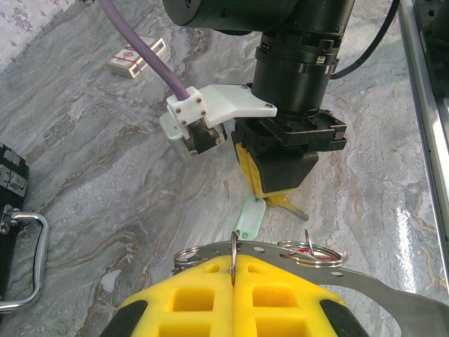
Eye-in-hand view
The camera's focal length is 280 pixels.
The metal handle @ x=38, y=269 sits 280 millimeters from the gripper's fingertips.
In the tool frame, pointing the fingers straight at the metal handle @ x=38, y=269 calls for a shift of 198 millimeters to the left and 143 millimeters down.
